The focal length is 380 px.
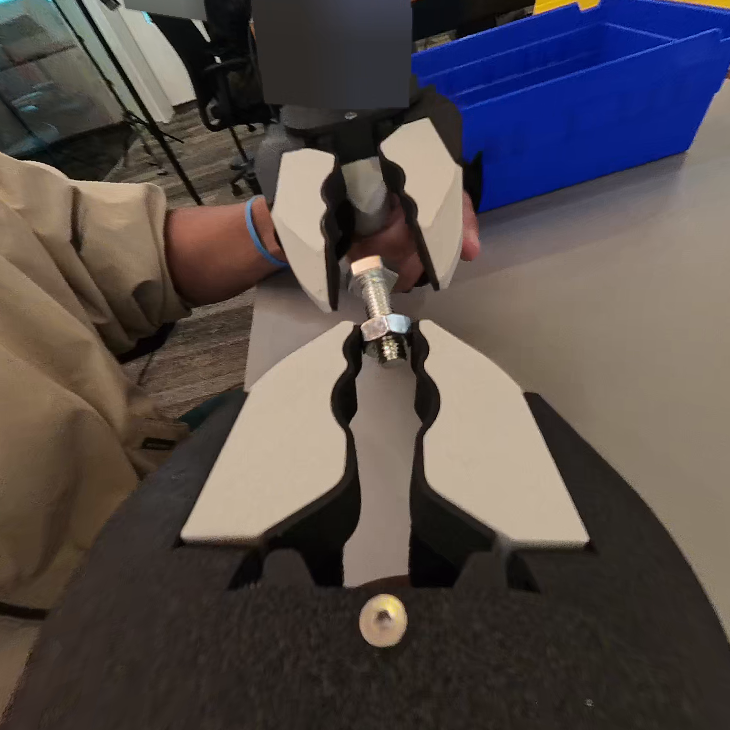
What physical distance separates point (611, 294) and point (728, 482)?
141mm

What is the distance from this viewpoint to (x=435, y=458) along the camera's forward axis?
76 mm

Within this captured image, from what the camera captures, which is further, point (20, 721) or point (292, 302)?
point (292, 302)

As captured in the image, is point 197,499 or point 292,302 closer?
point 197,499

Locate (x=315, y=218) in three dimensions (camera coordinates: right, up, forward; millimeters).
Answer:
(-19, 59, 155)

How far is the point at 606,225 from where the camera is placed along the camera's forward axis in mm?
316

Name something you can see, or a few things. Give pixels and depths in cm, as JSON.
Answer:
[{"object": "nut", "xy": [385, 327], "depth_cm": 12.0}]

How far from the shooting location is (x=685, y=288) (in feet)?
0.830

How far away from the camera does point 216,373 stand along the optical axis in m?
1.443

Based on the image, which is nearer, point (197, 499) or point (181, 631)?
point (181, 631)

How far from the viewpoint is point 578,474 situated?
7.1cm

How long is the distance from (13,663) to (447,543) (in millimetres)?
294

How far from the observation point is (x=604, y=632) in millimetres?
47

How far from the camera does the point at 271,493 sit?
0.235 ft

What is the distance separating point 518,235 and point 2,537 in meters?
0.433

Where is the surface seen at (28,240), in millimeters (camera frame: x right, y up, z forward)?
(-260, 98, 314)

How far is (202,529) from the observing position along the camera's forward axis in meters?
0.066

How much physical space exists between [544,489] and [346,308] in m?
0.279
